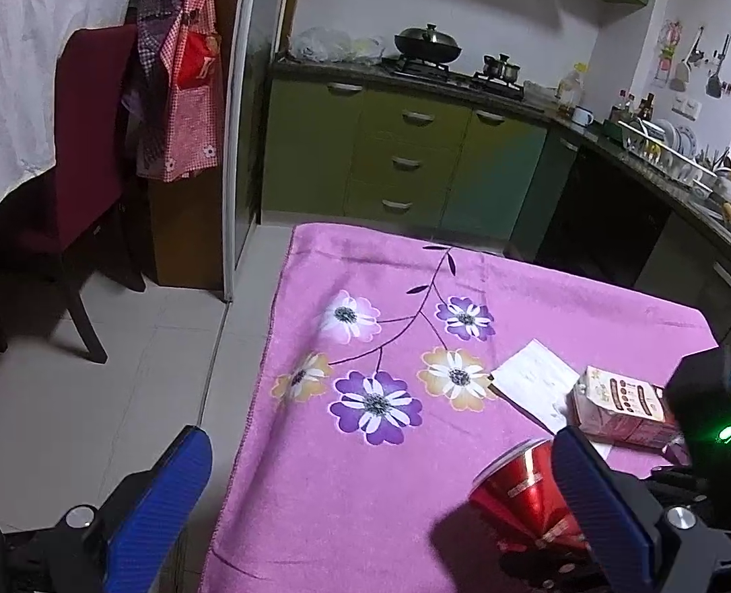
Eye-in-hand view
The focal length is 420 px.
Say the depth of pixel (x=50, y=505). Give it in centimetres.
74 centimetres
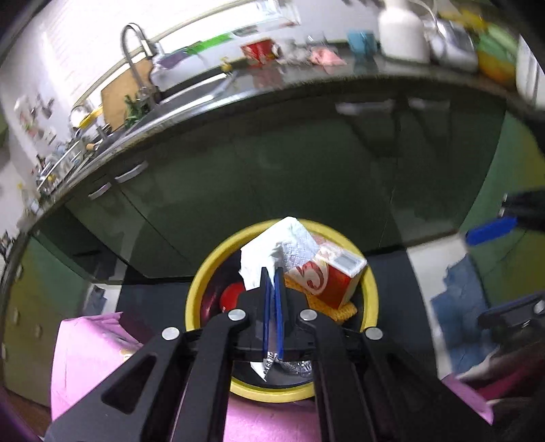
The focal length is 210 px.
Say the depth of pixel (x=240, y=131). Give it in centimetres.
42 centimetres
